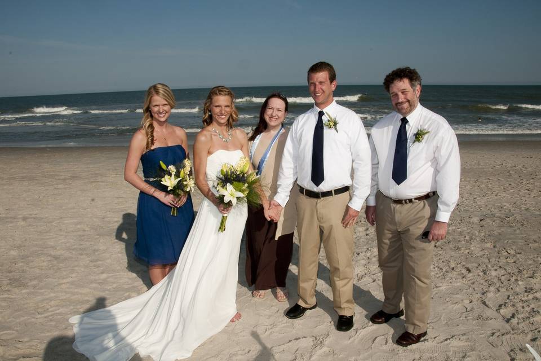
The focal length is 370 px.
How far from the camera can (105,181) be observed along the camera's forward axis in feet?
33.8

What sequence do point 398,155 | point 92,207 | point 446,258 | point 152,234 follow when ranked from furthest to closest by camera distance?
point 92,207 > point 446,258 > point 152,234 > point 398,155

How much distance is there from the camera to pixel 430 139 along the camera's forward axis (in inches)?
126

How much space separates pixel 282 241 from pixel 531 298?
298 centimetres

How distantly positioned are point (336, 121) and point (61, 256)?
4780 millimetres

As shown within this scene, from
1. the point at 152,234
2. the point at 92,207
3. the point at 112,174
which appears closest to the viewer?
the point at 152,234

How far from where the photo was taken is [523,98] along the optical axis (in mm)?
46688

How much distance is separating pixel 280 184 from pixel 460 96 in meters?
54.0

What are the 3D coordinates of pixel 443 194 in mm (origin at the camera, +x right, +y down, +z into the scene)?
(1468, 117, 3164)

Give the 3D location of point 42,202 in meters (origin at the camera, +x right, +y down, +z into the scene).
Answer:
(-5.08, 0.50, 8.30)

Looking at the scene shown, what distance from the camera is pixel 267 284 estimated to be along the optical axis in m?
4.50

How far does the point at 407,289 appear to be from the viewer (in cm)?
349

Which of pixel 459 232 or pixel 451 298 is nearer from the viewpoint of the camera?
pixel 451 298

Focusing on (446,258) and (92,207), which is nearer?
(446,258)

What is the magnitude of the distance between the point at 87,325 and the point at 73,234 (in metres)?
3.25

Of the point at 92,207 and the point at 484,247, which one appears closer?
the point at 484,247

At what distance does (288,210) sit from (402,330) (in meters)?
1.72

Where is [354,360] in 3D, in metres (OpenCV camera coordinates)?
(0.77, 1.66, 3.44)

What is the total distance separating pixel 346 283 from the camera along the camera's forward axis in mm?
3750

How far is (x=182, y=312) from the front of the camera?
3625 millimetres

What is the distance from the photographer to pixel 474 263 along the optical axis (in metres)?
5.29

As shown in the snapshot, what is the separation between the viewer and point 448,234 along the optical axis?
251 inches

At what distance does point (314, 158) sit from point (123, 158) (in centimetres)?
1188
